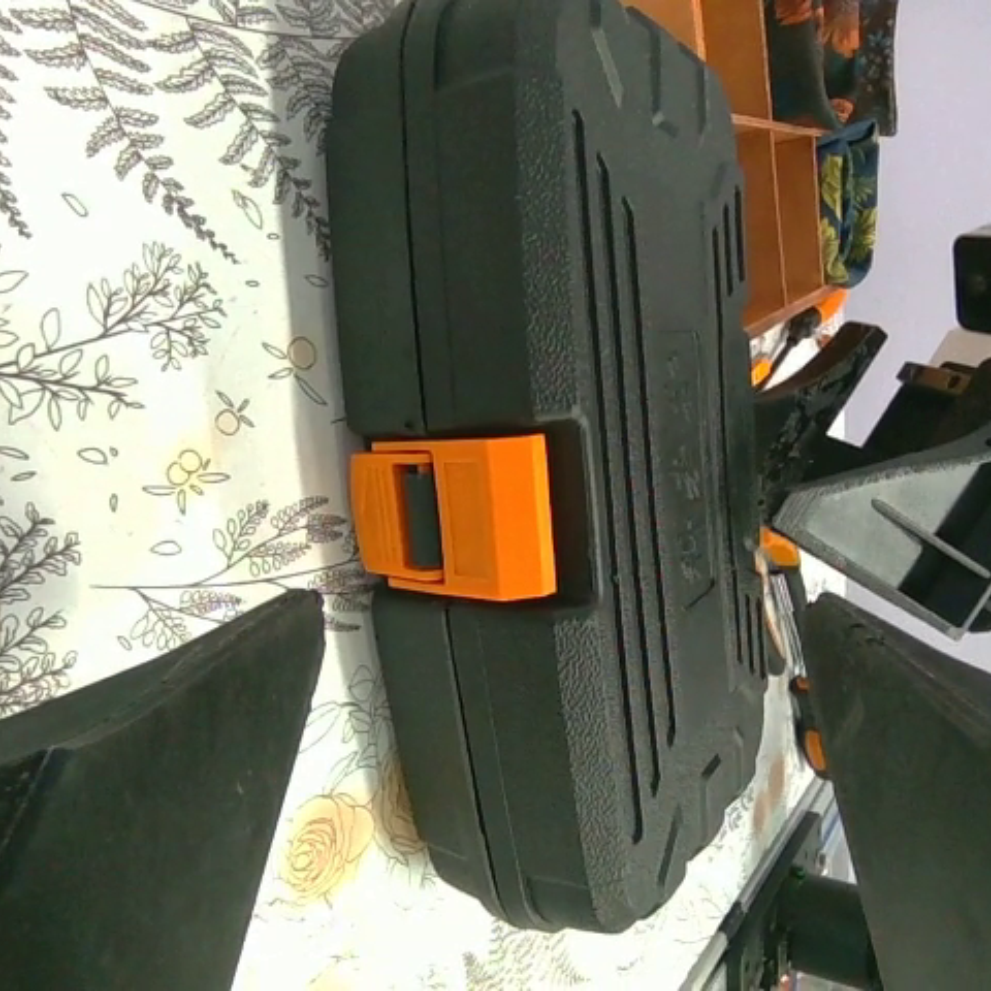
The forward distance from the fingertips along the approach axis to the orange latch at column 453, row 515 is 3.6 cm.
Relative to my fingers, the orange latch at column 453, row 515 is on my left.
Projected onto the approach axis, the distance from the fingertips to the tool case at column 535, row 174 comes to 8.7 cm.
